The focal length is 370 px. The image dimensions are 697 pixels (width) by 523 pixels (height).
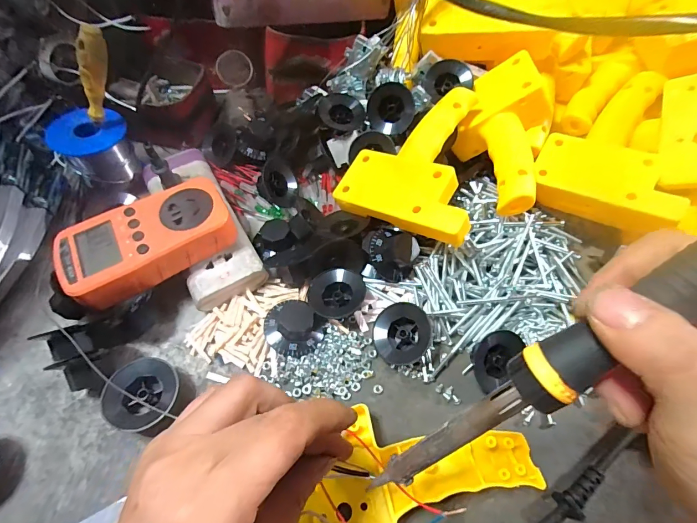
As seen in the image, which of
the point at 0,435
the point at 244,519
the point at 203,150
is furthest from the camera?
the point at 203,150

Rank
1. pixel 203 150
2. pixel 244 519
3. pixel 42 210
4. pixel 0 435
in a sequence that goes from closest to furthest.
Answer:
pixel 244 519, pixel 0 435, pixel 42 210, pixel 203 150

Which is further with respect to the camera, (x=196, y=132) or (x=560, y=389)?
(x=196, y=132)

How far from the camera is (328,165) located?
0.405m

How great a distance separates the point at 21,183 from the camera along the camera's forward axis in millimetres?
331

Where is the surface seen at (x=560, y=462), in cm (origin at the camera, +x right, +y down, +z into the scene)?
(15.7, 14.9, 27.2)

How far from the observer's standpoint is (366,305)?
322 millimetres

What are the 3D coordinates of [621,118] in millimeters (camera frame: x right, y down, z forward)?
(273, -143, 367)

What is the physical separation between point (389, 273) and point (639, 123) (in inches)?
11.53

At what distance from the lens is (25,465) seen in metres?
0.248

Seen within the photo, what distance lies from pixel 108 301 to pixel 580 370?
30.9 centimetres

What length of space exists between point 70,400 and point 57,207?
19.4 cm

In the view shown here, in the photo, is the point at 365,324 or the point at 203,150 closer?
the point at 365,324

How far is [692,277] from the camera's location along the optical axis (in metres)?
0.118

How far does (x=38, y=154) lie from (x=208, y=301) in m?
0.232

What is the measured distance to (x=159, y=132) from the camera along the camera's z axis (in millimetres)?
428

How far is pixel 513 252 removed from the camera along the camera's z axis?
0.329 m

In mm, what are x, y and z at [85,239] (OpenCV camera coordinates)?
(-206, -17, 288)

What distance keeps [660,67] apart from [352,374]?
412mm

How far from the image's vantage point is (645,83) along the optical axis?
0.364 metres

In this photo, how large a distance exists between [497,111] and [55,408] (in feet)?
1.461

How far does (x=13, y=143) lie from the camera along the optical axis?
0.332 m

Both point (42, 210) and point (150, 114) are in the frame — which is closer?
point (42, 210)
